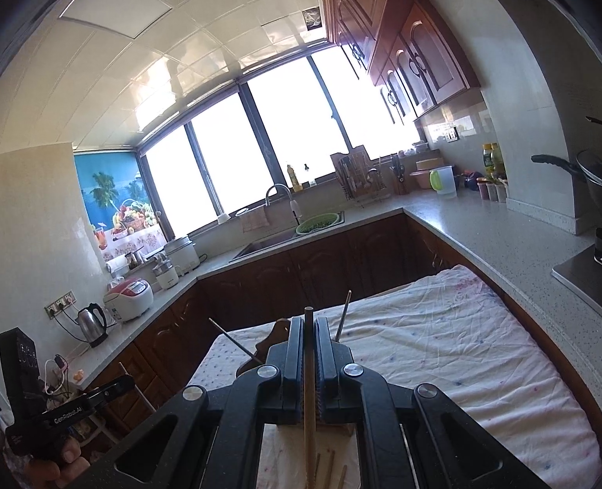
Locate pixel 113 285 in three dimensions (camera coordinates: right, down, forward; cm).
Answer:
(-137.8, 27.3, 135.8)

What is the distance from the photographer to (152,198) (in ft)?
7.318

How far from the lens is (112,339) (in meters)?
0.948

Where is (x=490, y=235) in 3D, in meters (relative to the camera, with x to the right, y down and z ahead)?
(0.546, -0.036, 0.542)

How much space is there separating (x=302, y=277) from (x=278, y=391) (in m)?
1.409

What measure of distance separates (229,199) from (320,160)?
91.5 cm

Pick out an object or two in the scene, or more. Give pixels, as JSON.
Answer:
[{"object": "wooden chopstick", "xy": [309, 392]}]

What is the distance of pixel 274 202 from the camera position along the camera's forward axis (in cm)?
192.2

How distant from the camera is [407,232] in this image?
1.281 m

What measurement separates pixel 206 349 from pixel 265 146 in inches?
66.86

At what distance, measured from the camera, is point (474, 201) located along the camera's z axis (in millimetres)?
866

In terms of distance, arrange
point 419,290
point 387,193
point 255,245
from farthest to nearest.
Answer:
1. point 255,245
2. point 387,193
3. point 419,290

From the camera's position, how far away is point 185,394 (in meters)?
0.059

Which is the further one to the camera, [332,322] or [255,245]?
[255,245]

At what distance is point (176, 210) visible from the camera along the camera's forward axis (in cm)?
230.4

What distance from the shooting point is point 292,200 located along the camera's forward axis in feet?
5.856

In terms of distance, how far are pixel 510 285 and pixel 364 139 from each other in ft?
5.944

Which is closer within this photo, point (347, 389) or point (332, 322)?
point (347, 389)
